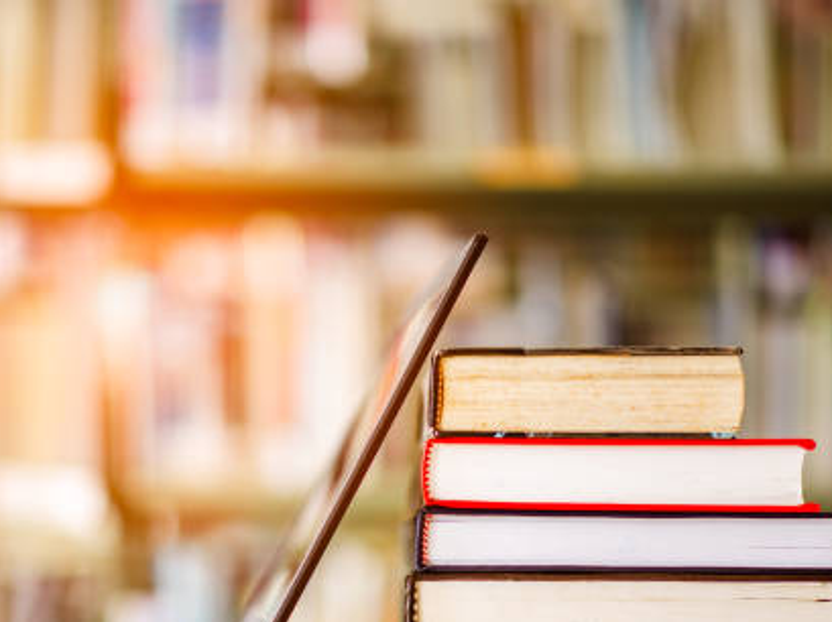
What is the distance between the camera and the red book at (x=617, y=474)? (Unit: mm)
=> It's 803 mm away.
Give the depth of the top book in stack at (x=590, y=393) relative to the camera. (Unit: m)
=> That's 0.805 m.
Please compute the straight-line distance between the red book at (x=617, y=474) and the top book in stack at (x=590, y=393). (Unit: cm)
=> Roughly 3.8 cm in a straight line.
